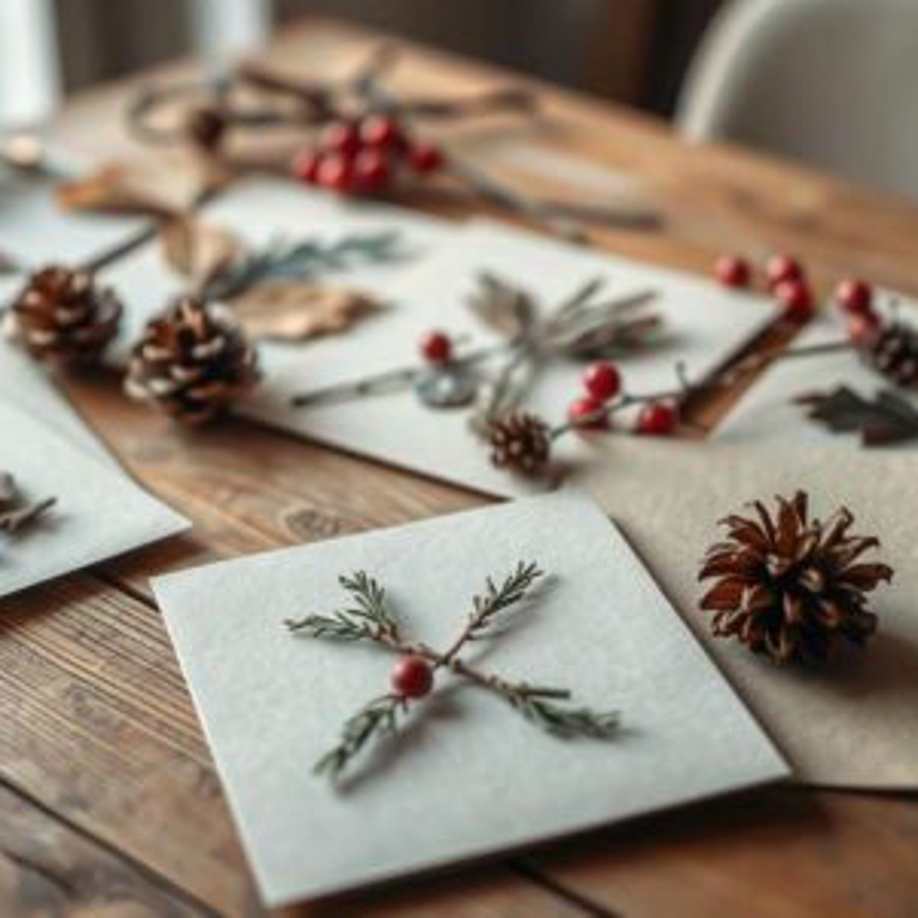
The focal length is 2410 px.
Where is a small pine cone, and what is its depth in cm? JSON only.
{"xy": [791, 584], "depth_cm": 61.5}
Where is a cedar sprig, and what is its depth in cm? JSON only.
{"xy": [477, 623], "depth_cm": 62.4}
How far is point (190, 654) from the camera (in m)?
0.622
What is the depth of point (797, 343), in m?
0.771
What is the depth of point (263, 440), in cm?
72.3
